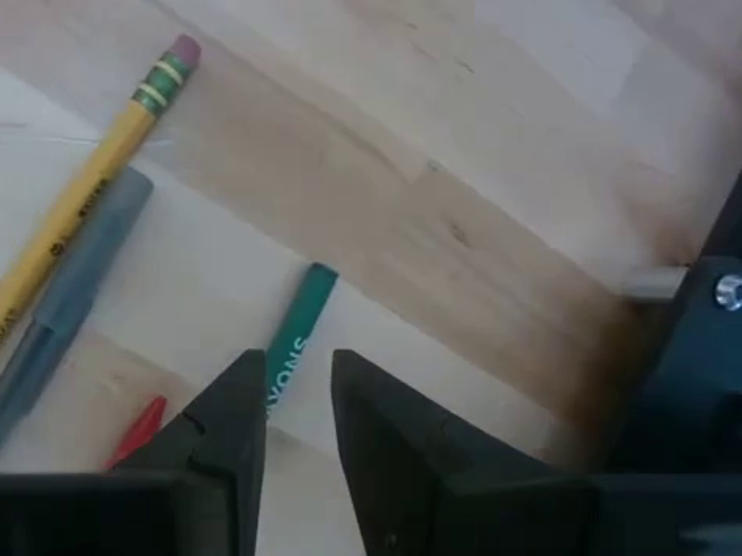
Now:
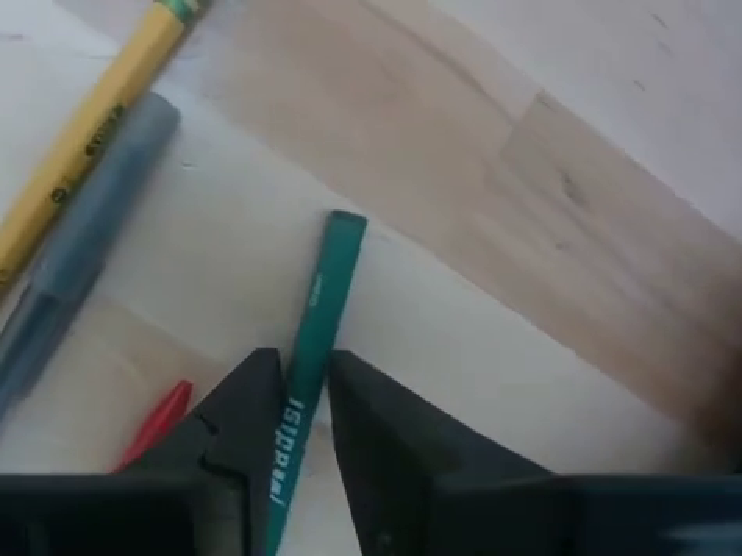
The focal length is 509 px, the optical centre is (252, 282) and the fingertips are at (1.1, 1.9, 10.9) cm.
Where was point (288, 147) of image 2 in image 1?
[237, 206]
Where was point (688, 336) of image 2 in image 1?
[549, 341]
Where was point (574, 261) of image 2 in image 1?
[460, 287]
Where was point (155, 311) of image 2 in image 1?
[134, 340]
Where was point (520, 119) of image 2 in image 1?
[416, 180]
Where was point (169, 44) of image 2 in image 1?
[143, 131]
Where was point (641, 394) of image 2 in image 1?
[520, 389]
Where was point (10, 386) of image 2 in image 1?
[16, 404]
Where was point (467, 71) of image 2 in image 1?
[373, 146]
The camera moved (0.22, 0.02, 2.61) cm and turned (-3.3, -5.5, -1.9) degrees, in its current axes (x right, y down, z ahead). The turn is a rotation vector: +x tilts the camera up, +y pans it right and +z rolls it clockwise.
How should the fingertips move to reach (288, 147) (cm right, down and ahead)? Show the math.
Same point in image 1: (237, 206)
Lens distortion: small
Without the rotation = (237, 206) rotated by (3.3, 5.5, 1.9) degrees = (289, 176)
Shift in y = 176 - 147 = 29 px
Pixels from centre = 176 - 282 = -106 px
Depth = (focal length * move down - pixels from centre * move ahead) / shift = (509 * 0.02 - (-106) * 2.61) / 29 = (10.18 - (-276.66)) / 29 = 286.84 / 29 = 9.9 cm
Right of the camera = (x - centre x) * depth / focal length = (288 - 252) * 9.9 / 509 = 0.7 cm
Down from the camera = (y - centre y) * depth / focal length = (147 - 282) * 9.9 / 509 = -2.6 cm
Offset = (right, down, depth) - fingertips = (0.7, -2.6, 9.9) - (1.1, 1.9, 10.9) = (-0.4, -4.5, -1.0) cm
Would the fingertips close on that exact spot? no
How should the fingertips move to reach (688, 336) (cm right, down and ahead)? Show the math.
Same point in image 1: (549, 341)
Lens distortion: small
Without the rotation = (549, 341) rotated by (3.3, 5.5, 1.9) degrees = (615, 325)
Shift in x = 615 - 688 = -73 px
Pixels from centre = 615 - 252 = 363 px
Depth = (focal length * move right - pixels from centre * move ahead) / shift = (509 * 0.22 - 363 * 2.61) / (-73) = (111.98 - 947.43) / (-73) = -835.45 / (-73) = 11.4 cm
Right of the camera = (x - centre x) * depth / focal length = (688 - 252) * 11.4 / 509 = 9.8 cm
Down from the camera = (y - centre y) * depth / focal length = (336 - 282) * 11.4 / 509 = 1.2 cm
Offset = (right, down, depth) - fingertips = (9.8, 1.2, 11.4) - (1.1, 1.9, 10.9) = (8.7, -0.7, 0.5) cm
Would the fingertips close on that exact spot? no
